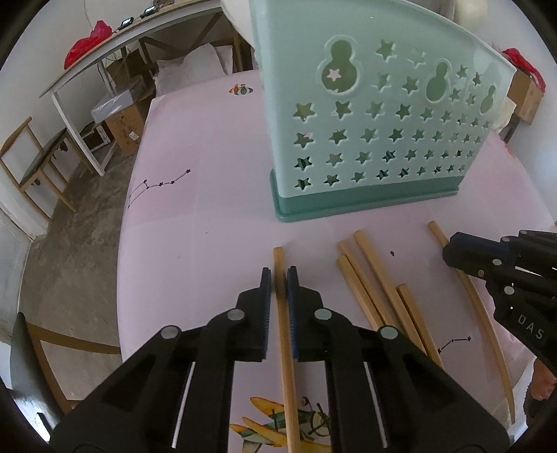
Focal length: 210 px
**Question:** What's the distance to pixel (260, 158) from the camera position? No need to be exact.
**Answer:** Somewhere near 19 centimeters.

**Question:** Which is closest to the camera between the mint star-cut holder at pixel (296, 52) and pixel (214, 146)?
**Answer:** The mint star-cut holder at pixel (296, 52) is the nearer one.

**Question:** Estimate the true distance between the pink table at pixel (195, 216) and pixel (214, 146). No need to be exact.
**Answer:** They're about 9 centimeters apart.

